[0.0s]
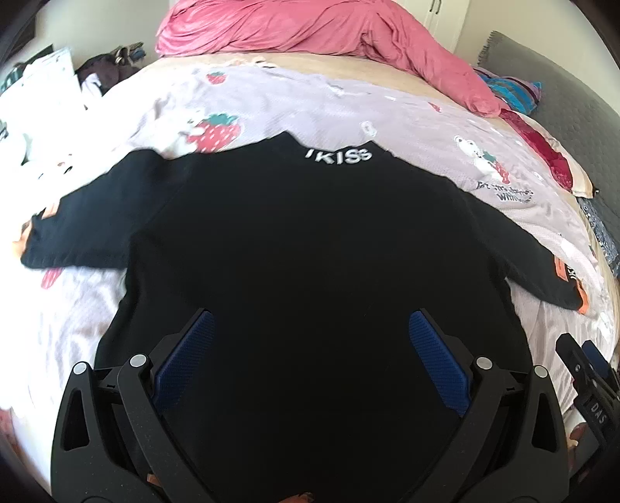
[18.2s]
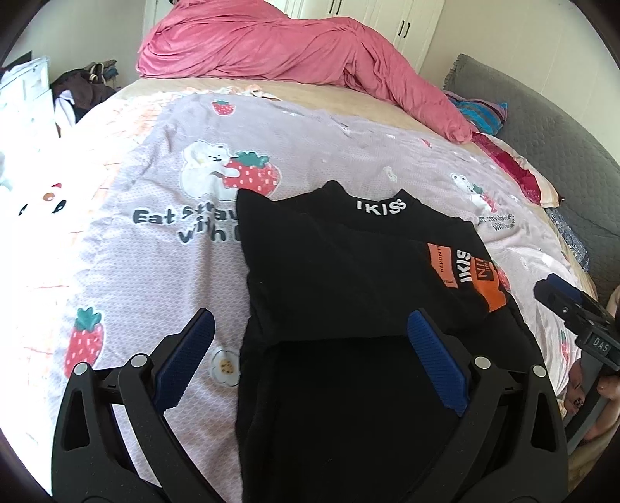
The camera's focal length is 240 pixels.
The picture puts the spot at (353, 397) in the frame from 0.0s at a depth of 0.148 m.
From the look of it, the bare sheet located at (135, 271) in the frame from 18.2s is 0.193 m from the camera.
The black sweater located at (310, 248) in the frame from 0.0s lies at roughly 0.214 m from the camera.
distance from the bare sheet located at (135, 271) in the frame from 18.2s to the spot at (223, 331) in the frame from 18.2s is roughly 0.112 m
